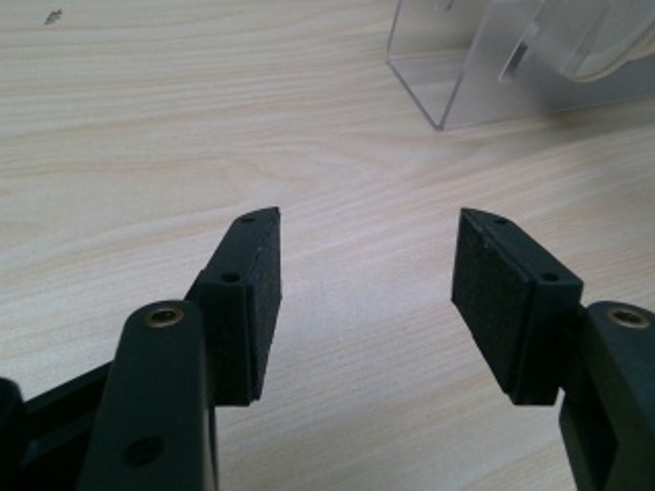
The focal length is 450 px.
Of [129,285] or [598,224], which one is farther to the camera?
[598,224]

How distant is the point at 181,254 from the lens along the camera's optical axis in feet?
0.542

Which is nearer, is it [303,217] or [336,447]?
[336,447]

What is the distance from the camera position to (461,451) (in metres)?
0.137

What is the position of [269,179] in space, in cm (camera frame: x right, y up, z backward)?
(-2.5, 2.9, -19.2)

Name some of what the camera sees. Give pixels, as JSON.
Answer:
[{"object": "clear stand", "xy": [463, 76]}]

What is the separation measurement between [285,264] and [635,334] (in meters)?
0.121

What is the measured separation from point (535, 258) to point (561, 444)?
0.309 feet

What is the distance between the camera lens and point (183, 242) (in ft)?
0.553

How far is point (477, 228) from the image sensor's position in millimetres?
97

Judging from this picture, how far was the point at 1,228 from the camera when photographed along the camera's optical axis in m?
0.162

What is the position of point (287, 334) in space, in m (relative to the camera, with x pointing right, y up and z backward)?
(-0.014, -0.030, -0.153)

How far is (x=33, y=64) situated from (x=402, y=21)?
0.612 ft

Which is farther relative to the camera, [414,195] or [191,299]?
[414,195]

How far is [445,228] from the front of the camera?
190mm

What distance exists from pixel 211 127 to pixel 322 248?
0.082 metres

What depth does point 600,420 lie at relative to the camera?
0.221 ft

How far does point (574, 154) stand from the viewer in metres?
0.231
